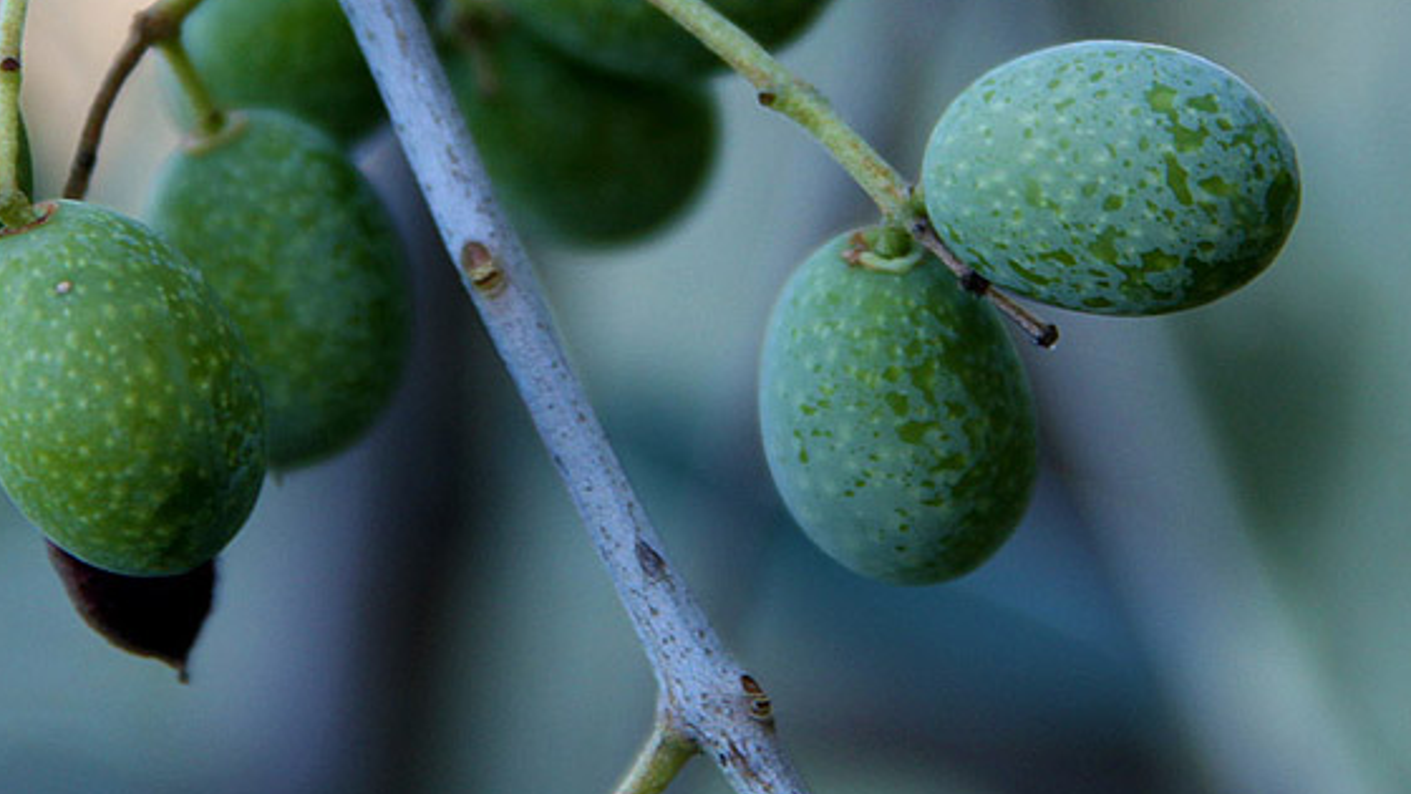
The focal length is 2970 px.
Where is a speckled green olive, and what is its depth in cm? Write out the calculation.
Location: (1112, 177)
Edges: (925, 165), (1301, 192)
Size in pixels = √((1301 − 925)² + (192 − 165)²) = 377 px
Physical size ≈ 1.9 cm
Depth = focal length × physical size ÷ size in pixels = 2970 × 1.9 ÷ 377 = 15.0 cm
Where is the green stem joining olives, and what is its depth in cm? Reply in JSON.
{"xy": [674, 6], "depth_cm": 14.9}
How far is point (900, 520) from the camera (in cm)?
15.9
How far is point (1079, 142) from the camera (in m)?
0.146
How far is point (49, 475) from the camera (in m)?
0.147
